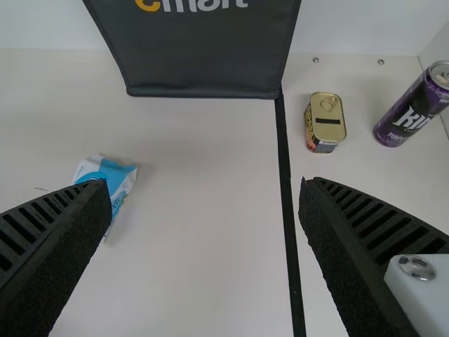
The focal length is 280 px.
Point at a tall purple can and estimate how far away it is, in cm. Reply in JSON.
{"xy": [426, 98], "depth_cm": 38.9}
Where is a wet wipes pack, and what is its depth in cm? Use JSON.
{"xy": [95, 168], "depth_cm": 42.7}
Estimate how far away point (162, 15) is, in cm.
39.0
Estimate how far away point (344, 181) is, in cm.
47.5
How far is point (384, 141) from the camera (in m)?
0.492
